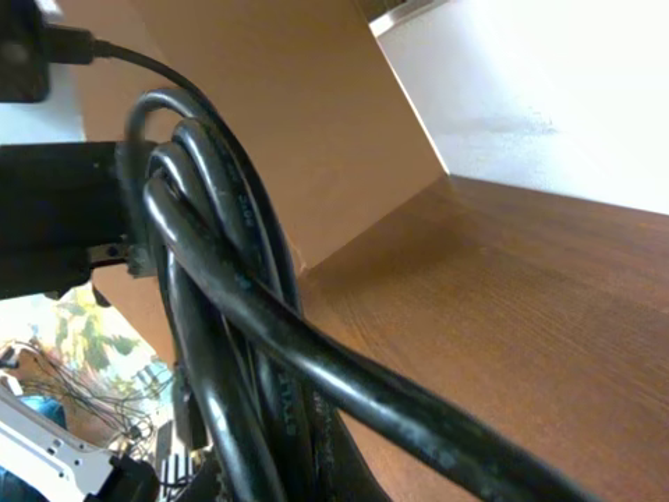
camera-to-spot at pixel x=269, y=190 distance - 99.6 centimetres
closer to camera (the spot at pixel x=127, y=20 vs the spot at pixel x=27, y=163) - the spot at pixel x=27, y=163
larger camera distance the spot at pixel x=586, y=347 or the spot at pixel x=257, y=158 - the spot at pixel x=257, y=158
